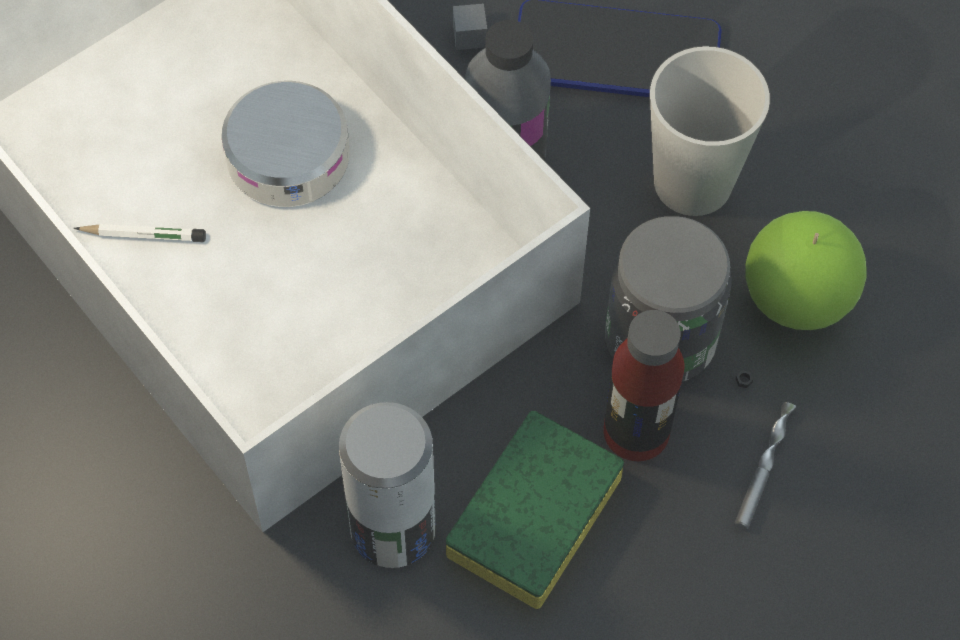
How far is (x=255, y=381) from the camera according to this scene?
1.26 meters

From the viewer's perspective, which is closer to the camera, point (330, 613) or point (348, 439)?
point (348, 439)

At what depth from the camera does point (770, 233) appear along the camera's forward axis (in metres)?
1.25

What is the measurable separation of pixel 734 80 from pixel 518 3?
8.07 inches

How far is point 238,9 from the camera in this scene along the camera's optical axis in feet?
4.60

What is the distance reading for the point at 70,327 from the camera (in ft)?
4.21

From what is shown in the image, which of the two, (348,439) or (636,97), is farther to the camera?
(636,97)

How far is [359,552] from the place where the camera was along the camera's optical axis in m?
1.20

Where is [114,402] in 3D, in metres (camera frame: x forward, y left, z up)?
(1.257, 0.236, -0.053)

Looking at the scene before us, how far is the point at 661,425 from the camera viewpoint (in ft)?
3.93

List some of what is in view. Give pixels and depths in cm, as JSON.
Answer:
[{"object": "cube", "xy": [469, 26], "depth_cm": 137.2}, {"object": "bottle", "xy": [644, 387], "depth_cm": 115.1}]

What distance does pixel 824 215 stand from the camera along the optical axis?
4.117 ft

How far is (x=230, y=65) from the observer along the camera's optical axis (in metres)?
1.38

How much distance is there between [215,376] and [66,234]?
0.15m

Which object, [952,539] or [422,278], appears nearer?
[952,539]

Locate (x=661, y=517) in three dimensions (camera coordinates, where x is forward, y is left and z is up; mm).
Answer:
(1222, -114, -124)

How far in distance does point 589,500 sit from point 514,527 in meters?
0.05

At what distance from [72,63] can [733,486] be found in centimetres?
55.2
